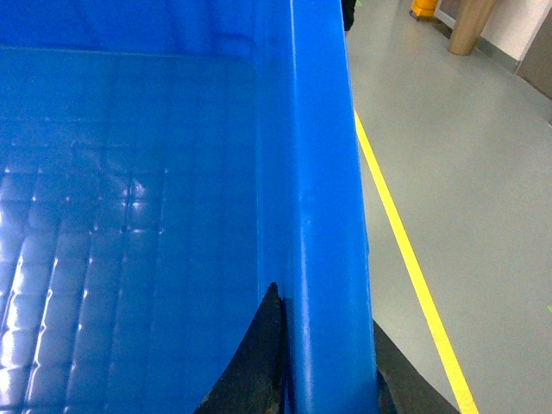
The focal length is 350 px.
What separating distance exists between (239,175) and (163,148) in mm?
57

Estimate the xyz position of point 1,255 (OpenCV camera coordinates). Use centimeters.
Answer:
(-17.1, 2.6, 20.9)

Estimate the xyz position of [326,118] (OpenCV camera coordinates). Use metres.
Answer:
(0.010, -0.022, 0.081)

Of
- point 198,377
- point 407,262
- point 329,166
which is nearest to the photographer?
point 329,166

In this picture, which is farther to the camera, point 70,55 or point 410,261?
point 410,261

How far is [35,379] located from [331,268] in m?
0.212

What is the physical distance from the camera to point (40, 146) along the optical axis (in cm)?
24.3

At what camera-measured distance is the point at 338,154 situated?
0.258 ft

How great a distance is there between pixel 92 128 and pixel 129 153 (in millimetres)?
35

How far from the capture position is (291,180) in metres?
0.081

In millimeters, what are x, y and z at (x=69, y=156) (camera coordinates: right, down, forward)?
(-149, -40, 239)

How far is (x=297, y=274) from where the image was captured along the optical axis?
7.3 centimetres

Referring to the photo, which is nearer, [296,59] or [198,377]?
[296,59]

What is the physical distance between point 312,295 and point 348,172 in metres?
0.028

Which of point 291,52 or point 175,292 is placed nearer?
point 291,52

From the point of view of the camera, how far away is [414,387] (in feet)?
0.200

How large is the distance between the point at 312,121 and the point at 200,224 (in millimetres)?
165

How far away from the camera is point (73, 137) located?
0.244 meters

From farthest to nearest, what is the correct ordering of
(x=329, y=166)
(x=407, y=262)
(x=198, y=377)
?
(x=407, y=262) > (x=198, y=377) > (x=329, y=166)

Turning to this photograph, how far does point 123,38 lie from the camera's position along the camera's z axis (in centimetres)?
26.1

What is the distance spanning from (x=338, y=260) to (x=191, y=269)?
0.543 feet

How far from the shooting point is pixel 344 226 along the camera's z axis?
2.90 inches

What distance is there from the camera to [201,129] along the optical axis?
0.829ft
